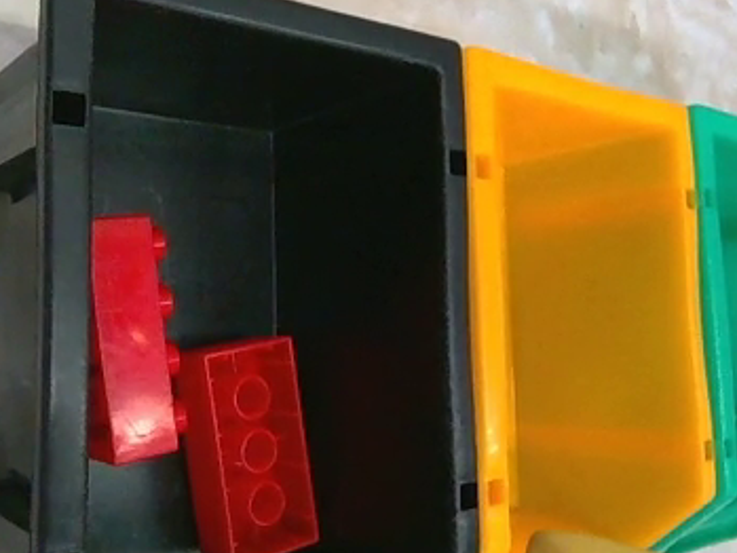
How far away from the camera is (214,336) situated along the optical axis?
0.263 meters

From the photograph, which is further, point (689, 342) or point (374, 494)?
point (689, 342)

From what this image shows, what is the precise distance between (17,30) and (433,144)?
124mm

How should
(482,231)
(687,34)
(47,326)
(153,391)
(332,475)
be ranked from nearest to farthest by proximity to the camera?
1. (47,326)
2. (153,391)
3. (482,231)
4. (332,475)
5. (687,34)

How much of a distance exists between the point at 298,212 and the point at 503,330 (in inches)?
3.09

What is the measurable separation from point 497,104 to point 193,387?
124 millimetres

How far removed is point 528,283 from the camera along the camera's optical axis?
35.5cm

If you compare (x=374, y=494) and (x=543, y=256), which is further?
(x=543, y=256)

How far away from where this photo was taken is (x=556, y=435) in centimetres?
34.5

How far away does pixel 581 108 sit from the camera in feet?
0.899

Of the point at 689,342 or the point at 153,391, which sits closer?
the point at 153,391

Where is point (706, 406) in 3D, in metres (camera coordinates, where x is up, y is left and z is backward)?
(-0.045, -0.116, -0.308)

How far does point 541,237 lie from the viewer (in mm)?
350

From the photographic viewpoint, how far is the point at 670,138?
310 millimetres

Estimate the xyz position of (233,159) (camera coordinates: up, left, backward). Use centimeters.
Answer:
(3.9, 4.5, -27.3)

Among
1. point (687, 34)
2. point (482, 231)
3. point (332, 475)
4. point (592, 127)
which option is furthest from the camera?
point (687, 34)

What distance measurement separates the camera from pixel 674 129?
309 millimetres

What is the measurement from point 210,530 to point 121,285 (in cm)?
8.4

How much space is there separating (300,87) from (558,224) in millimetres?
146

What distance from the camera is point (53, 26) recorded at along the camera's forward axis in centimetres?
15.6

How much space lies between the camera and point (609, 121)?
291 millimetres

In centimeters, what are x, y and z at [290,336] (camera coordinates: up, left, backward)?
(-2.0, 2.6, -27.6)

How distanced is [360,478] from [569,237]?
0.470ft
